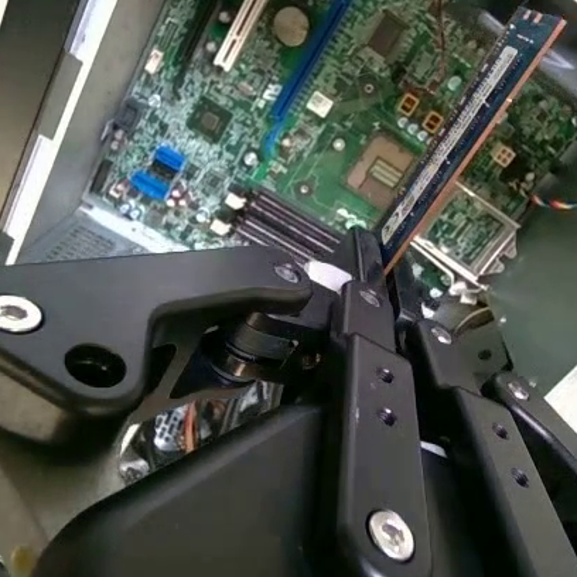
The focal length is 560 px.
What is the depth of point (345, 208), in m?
0.372
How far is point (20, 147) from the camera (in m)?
0.199
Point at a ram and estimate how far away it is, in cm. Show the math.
Pixel: (475, 116)
Edge pixels: (380, 247), (543, 14)
Size in pixels = √((543 - 380)² + (247 - 14)²) = 284 px
Real size ≈ 6.5 cm
Distance from the camera = focal length × real size / size in pixels = 560 × 6.5 / 284 = 12.8 cm
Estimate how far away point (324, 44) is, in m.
0.321
